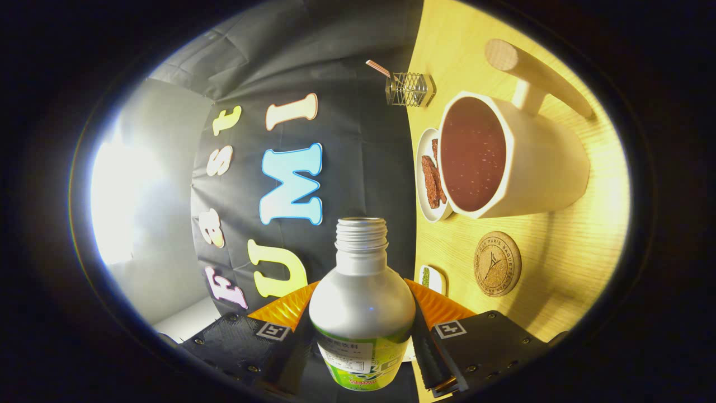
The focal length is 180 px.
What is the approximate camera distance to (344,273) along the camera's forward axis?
0.321ft

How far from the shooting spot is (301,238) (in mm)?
652

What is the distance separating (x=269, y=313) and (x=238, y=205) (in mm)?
793

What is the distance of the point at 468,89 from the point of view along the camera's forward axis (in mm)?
187

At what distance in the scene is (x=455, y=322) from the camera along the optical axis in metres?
0.07

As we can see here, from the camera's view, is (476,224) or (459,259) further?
(459,259)

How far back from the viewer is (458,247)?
0.26m

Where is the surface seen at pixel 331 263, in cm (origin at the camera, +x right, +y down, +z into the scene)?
(-11.9, 23.4, 64.2)

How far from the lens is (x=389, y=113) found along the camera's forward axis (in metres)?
0.61

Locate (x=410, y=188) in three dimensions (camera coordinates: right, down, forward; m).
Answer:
(0.159, -0.079, 0.610)

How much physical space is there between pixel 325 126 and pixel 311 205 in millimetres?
351

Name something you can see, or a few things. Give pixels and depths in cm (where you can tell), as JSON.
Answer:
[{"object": "cup", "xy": [537, 168]}, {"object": "wire holder", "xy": [410, 89]}, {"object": "light wood table", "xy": [565, 263]}, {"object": "round cork coaster", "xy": [497, 263], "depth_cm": 15.5}]

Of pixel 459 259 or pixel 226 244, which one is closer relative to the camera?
pixel 459 259

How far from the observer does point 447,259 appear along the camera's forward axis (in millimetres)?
300

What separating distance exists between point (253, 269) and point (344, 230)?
822 millimetres

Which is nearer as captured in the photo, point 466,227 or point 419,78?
point 466,227

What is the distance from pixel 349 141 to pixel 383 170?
177mm

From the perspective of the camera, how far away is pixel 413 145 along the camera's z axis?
0.58m
